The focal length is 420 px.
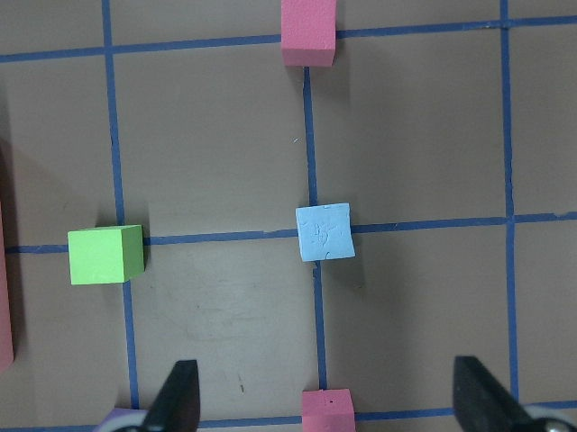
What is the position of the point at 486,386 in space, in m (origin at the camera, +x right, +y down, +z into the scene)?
(0.057, 0.049, 0.122)

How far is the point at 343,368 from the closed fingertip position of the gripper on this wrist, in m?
0.39

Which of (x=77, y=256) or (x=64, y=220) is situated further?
(x=64, y=220)

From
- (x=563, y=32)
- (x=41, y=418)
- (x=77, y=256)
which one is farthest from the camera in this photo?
(x=41, y=418)

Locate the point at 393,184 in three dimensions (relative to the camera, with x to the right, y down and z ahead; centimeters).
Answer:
(12.6, -4.0, 51.3)

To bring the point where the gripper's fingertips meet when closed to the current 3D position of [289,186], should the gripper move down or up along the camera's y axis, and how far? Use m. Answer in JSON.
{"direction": "up", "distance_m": 0.096}

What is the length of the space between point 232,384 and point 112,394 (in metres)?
0.15

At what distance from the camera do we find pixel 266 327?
52.3 centimetres

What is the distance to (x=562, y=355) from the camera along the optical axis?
1.700ft

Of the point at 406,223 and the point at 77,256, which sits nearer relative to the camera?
the point at 77,256

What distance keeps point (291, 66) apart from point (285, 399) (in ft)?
1.36

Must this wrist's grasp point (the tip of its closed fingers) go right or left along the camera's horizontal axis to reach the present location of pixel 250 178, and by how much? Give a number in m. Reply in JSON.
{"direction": "left", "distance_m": 0.063}

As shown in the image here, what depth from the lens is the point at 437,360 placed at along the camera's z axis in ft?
1.71

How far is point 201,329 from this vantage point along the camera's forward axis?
1.723 ft

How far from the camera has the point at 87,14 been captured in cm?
50.9

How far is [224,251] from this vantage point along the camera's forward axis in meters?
0.52

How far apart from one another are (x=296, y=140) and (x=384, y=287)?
8.34 inches

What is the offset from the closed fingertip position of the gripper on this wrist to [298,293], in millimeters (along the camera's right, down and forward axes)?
(-3, 38, 361)

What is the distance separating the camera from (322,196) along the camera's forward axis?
515 mm

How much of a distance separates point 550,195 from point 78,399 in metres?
0.64

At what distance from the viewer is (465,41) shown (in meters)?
0.50

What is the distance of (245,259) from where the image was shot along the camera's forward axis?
0.52 meters

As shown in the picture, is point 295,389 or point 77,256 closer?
point 77,256

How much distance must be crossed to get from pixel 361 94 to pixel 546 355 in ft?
1.30

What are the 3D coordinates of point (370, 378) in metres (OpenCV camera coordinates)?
(0.100, 0.202, 0.524)

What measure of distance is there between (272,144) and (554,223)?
35.8 cm

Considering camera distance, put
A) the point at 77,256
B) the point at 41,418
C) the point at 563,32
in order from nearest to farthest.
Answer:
the point at 77,256, the point at 563,32, the point at 41,418
